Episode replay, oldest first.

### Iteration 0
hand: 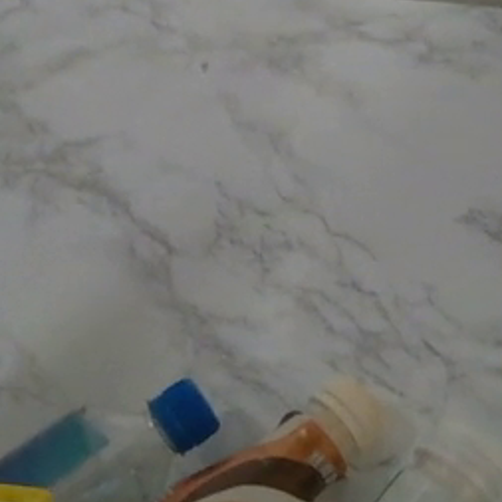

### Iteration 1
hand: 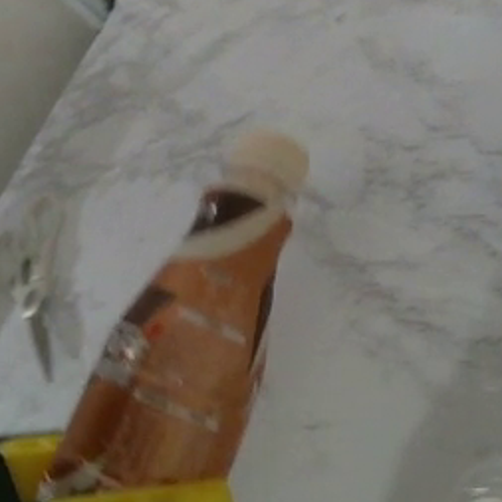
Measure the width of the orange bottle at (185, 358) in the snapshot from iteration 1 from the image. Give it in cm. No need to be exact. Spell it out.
five centimetres

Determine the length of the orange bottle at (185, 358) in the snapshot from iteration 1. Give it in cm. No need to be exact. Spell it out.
fourteen centimetres

